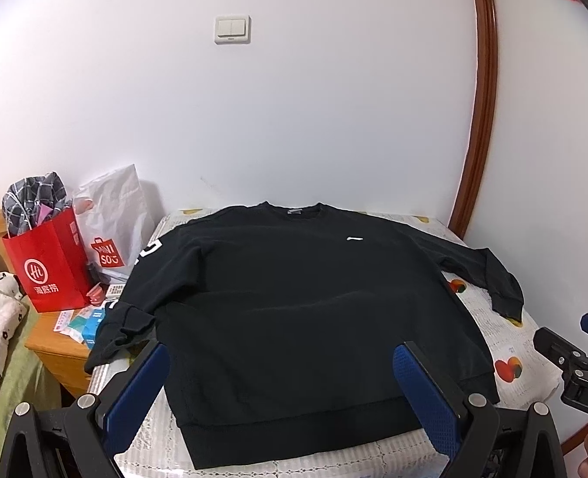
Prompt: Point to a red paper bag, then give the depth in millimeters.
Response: <52, 265>, 478 mm

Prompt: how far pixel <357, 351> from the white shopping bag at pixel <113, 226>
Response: 631 mm

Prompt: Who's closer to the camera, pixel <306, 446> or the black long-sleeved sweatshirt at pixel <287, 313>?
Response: pixel <306, 446>

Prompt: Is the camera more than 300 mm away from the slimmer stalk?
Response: slimmer stalk not visible

